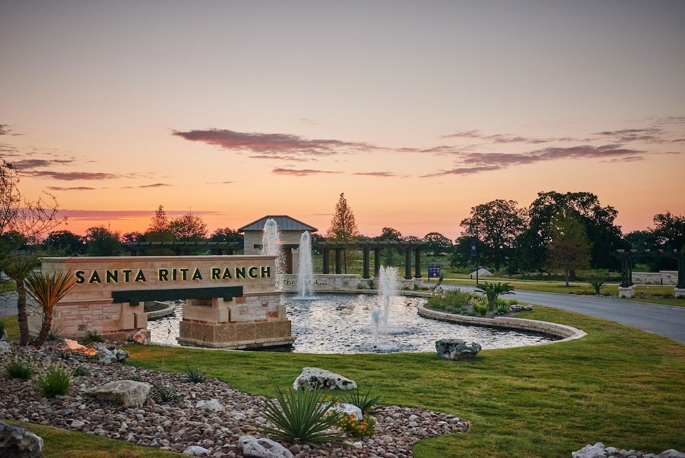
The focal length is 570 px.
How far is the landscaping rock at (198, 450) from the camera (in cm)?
790.4
